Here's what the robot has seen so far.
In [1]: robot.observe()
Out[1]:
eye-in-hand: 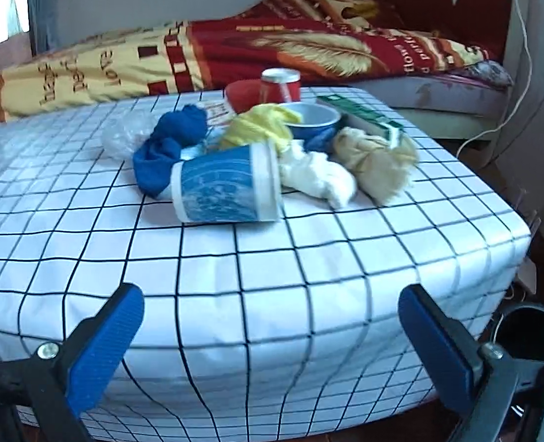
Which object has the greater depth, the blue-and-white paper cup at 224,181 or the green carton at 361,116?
green carton
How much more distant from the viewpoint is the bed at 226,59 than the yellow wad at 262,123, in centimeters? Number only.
31.8
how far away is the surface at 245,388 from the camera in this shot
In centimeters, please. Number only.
24.4
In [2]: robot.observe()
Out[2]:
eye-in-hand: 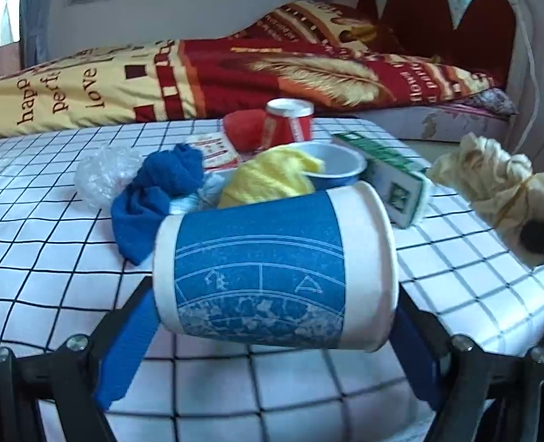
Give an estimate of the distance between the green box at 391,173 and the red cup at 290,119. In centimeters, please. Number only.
13.0
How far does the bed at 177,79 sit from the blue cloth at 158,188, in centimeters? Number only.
39.5
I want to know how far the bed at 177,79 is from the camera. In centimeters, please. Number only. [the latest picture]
53.2
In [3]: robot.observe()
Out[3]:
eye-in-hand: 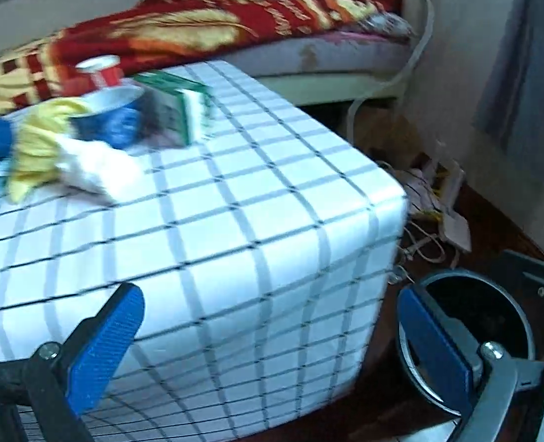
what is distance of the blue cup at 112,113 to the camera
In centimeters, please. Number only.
24.7
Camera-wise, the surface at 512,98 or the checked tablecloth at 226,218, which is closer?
checked tablecloth at 226,218
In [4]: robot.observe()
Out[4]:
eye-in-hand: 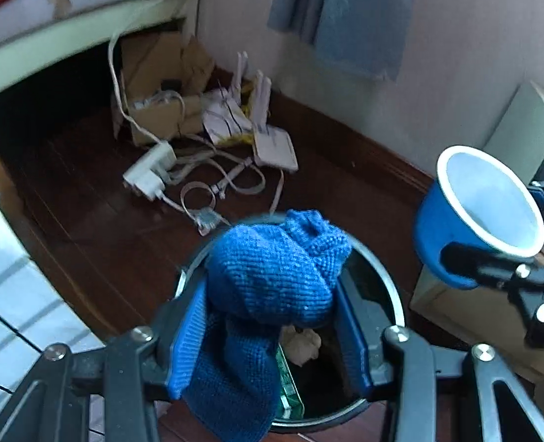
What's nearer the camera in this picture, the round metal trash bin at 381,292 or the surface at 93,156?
round metal trash bin at 381,292
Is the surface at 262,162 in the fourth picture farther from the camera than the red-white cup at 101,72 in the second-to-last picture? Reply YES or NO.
YES
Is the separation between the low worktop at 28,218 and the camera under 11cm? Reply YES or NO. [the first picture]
NO
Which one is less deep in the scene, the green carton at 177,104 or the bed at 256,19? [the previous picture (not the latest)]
green carton
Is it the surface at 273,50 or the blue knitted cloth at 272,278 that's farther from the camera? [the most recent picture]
surface at 273,50
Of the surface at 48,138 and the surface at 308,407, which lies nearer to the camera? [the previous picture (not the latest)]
surface at 48,138
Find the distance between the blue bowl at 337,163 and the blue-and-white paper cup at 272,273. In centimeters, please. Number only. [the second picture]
23.7
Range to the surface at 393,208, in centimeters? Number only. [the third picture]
22.5
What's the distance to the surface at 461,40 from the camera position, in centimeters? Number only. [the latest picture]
48.2
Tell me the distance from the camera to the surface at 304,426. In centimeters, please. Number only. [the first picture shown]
37.0
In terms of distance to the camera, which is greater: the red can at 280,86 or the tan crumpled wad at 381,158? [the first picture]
red can
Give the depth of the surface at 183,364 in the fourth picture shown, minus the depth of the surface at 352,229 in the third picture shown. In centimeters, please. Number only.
-13.7
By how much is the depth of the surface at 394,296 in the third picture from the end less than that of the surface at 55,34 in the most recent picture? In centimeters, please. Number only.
35.5
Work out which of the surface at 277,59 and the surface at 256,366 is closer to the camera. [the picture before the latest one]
surface at 256,366
